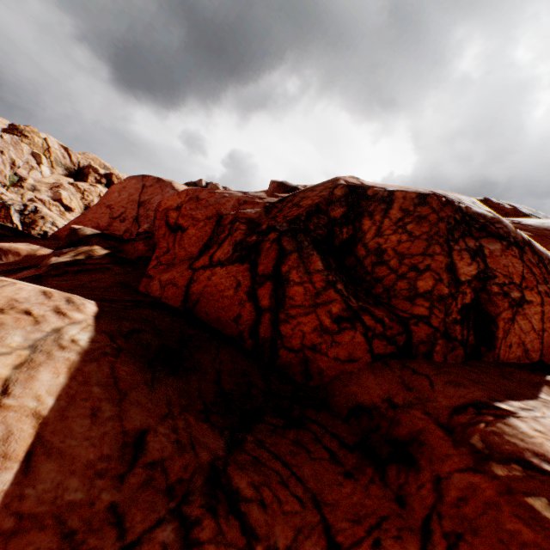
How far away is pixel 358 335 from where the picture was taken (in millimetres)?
8414

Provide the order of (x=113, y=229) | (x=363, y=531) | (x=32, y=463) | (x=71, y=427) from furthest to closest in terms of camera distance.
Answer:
(x=113, y=229)
(x=363, y=531)
(x=71, y=427)
(x=32, y=463)

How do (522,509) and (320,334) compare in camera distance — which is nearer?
(522,509)

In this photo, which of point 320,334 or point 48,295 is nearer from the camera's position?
point 48,295

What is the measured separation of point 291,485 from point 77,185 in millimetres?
62066

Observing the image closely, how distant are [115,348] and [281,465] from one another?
4.17 metres

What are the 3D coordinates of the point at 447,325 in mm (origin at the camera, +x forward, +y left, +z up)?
(8297, -5199, -1517)

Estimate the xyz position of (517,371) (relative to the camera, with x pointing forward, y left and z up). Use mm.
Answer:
(8234, -7269, -2895)

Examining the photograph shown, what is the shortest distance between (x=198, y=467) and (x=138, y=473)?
3.09 ft

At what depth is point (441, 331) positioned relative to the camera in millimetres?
8234

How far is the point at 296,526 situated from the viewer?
4.88 metres

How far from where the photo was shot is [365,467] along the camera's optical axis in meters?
6.17

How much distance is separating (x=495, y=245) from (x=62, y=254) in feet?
63.0

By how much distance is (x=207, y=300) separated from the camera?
34.9ft

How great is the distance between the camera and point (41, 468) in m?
3.84

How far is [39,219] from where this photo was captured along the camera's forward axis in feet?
100

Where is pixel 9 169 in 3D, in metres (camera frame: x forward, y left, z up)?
(40.72, 39.38, 15.59)

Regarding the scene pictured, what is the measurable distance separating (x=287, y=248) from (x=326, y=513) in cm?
679

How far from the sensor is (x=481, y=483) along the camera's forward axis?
15.9 ft

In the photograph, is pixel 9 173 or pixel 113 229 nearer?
pixel 113 229

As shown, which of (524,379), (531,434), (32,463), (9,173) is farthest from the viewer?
(9,173)

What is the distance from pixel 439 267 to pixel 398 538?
6.91 meters

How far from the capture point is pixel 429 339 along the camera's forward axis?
817cm
